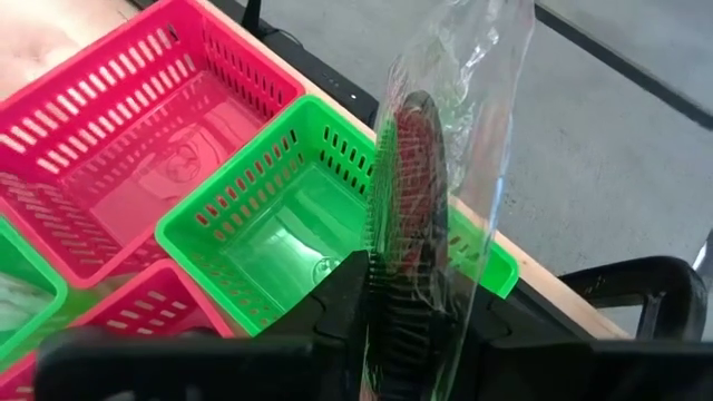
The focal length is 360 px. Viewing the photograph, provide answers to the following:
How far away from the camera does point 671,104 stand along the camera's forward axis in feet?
4.63

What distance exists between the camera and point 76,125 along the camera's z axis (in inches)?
8.81

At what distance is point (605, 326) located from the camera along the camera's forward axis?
9.01 inches

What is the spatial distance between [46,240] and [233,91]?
0.15m

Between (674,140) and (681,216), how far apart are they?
12.28 inches

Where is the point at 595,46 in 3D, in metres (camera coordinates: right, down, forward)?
(0.986, -0.647, 1.488)

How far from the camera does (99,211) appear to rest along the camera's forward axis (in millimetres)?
233

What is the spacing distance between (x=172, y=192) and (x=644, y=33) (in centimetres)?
200.4

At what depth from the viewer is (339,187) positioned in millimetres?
249

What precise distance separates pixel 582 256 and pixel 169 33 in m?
1.29

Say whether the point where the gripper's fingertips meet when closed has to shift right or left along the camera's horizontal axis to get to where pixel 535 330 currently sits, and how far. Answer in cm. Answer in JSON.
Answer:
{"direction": "right", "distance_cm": 2.0}

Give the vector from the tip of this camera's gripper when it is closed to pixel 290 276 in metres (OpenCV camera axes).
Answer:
(-0.053, 0.028, 0.118)

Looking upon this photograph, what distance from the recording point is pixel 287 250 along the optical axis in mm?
233

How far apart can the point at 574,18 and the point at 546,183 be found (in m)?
0.83

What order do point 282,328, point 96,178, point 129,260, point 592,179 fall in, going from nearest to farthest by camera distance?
point 282,328
point 129,260
point 96,178
point 592,179

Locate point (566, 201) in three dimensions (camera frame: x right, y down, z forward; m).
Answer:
(0.711, -0.005, 1.227)

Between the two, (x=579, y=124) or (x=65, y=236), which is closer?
(x=65, y=236)

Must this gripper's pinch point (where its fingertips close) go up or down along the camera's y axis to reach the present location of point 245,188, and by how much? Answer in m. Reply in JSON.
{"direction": "up", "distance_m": 0.026}

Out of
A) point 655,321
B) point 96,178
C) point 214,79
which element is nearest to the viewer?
point 655,321

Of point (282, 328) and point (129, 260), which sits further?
point (129, 260)

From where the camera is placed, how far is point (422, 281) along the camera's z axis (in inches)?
2.84

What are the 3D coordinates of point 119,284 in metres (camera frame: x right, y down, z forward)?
(-0.116, 0.040, 0.176)

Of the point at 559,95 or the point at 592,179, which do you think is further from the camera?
the point at 559,95

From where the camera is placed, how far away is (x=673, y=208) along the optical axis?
1248 millimetres

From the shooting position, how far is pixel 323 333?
0.06 m

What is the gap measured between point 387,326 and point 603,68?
1783 mm

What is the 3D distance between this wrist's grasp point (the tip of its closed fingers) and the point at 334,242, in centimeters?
13.2
